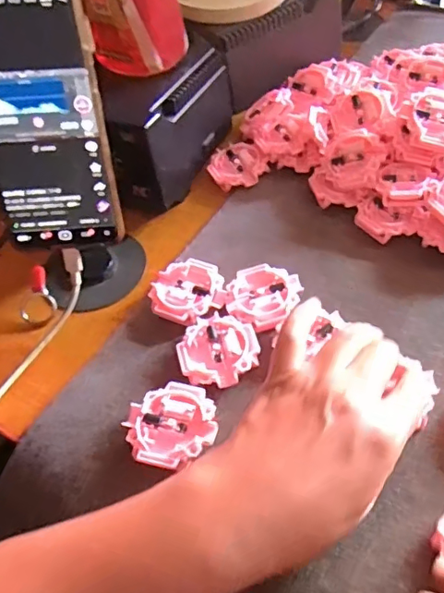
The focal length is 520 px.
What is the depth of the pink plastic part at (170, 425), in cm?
32.5
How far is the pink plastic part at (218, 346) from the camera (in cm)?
35.8
